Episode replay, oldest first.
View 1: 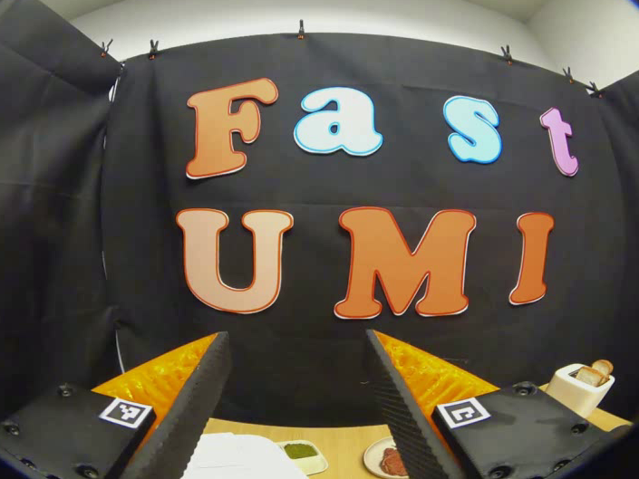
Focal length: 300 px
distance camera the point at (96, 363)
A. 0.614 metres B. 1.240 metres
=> A. 0.614 metres
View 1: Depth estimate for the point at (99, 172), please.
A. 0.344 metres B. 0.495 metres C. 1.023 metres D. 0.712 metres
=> D. 0.712 metres
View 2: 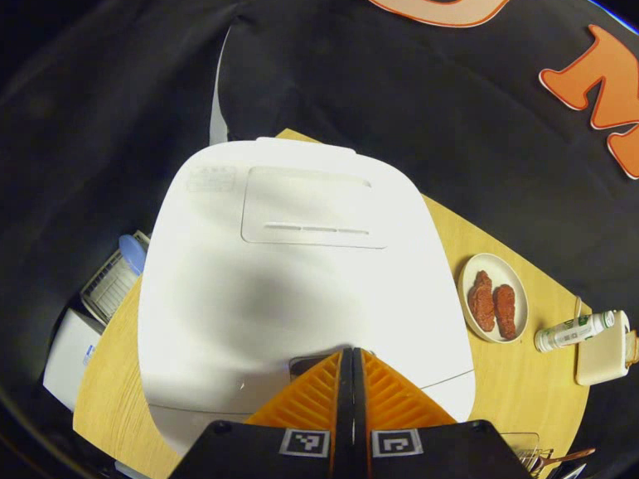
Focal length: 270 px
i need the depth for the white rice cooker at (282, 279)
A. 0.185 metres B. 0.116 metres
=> A. 0.185 metres
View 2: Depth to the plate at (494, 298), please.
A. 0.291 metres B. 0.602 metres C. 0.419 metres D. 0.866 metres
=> C. 0.419 metres
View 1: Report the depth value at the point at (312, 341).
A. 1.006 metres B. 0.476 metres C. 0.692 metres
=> C. 0.692 metres
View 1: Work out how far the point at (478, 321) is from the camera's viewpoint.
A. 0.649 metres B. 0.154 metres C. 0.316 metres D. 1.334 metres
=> A. 0.649 metres
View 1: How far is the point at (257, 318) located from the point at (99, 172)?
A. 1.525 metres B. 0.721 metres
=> B. 0.721 metres
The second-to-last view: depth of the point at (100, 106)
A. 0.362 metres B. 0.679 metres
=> B. 0.679 metres
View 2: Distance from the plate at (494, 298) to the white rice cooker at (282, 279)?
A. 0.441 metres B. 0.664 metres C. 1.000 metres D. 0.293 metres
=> A. 0.441 metres
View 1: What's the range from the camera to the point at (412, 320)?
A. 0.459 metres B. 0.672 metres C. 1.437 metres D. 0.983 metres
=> B. 0.672 metres
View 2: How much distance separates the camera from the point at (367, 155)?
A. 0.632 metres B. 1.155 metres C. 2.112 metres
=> A. 0.632 metres
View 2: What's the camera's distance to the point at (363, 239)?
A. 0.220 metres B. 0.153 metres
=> A. 0.220 metres
